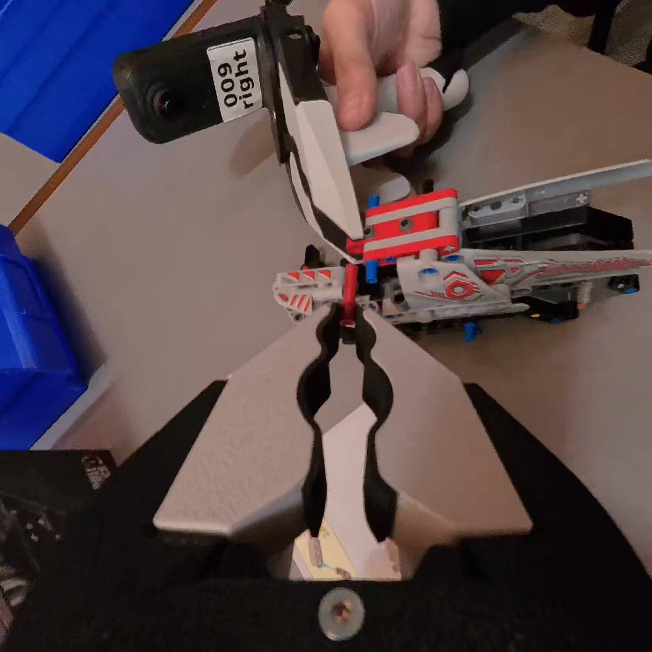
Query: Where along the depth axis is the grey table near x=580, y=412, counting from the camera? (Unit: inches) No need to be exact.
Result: Approximately 7 inches.
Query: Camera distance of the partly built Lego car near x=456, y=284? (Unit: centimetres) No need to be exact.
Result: Approximately 15 centimetres.
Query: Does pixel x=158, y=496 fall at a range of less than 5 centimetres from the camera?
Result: No.
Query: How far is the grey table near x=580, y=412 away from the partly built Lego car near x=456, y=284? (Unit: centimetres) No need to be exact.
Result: Approximately 11 centimetres.
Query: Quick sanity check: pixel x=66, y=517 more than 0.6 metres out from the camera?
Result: No.
